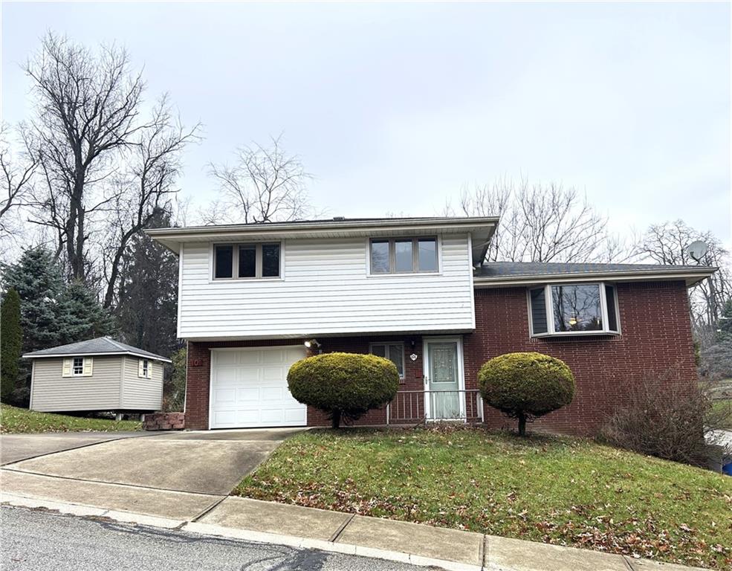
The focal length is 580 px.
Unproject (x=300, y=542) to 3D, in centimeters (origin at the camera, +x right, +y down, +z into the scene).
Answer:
(-72, 283, 638)

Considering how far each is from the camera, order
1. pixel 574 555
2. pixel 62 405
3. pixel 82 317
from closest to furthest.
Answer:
pixel 574 555, pixel 62 405, pixel 82 317

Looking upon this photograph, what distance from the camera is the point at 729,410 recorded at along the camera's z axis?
11945mm

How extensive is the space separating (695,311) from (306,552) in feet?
132

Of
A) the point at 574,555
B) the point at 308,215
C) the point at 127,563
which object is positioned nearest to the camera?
the point at 127,563

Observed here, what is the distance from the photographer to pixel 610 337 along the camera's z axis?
14.2 m

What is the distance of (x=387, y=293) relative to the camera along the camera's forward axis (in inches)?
559

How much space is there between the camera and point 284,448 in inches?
396

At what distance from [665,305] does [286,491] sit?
10.7 meters

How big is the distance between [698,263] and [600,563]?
12.5 m

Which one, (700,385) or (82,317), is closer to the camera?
(700,385)

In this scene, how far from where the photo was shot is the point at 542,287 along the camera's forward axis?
14438mm

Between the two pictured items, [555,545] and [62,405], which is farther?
[62,405]

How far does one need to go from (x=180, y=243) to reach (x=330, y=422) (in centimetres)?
585

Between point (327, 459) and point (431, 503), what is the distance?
220cm

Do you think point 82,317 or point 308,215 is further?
point 308,215

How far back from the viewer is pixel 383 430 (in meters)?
12.4

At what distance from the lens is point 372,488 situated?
27.5 feet

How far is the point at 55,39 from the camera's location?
34.5 metres

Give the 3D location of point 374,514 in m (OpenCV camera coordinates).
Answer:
(0.11, 3.01, 7.63)

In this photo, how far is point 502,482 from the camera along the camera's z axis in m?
8.71

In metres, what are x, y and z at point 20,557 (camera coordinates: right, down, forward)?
(-3.15, 2.48, 5.28)

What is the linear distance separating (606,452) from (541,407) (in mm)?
1482
